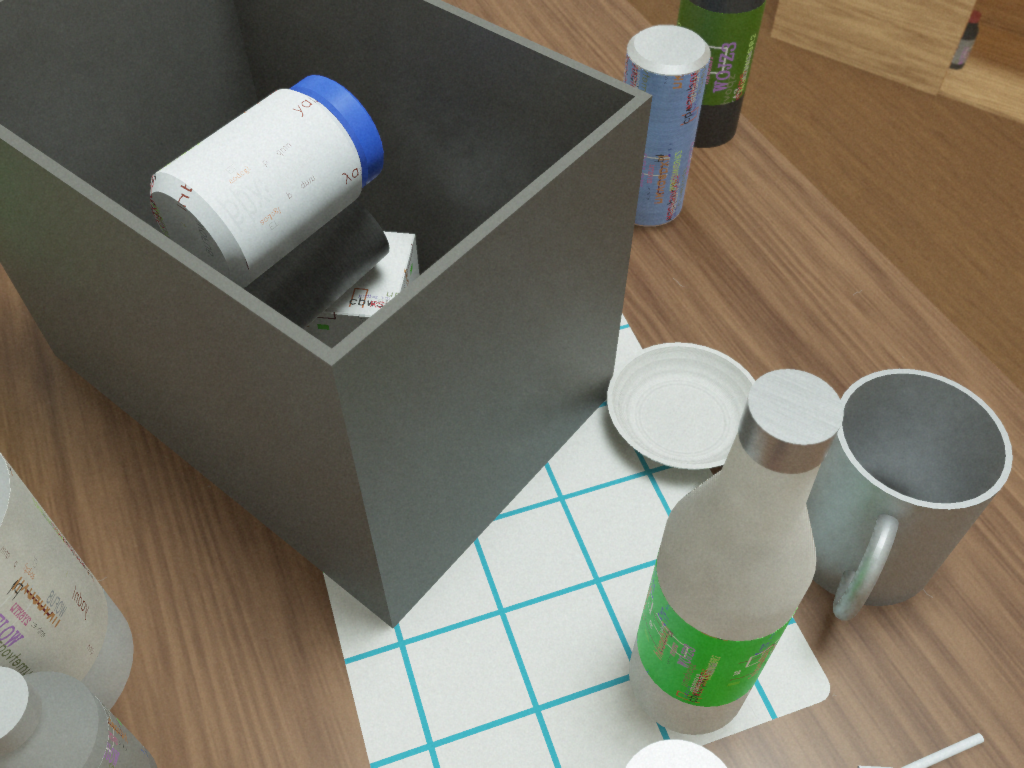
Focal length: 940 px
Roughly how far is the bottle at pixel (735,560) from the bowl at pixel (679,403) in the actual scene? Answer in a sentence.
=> The straight-line distance between the bottle at pixel (735,560) and the bowl at pixel (679,403) is 249 millimeters.
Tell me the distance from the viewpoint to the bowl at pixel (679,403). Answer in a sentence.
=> Looking through the camera, the bowl at pixel (679,403) is about 586 millimeters away.
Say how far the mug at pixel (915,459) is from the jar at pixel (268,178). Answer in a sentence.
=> The segment joining the mug at pixel (915,459) and the jar at pixel (268,178) has a length of 370 millimeters.
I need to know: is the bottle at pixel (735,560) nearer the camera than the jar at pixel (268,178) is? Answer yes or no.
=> yes
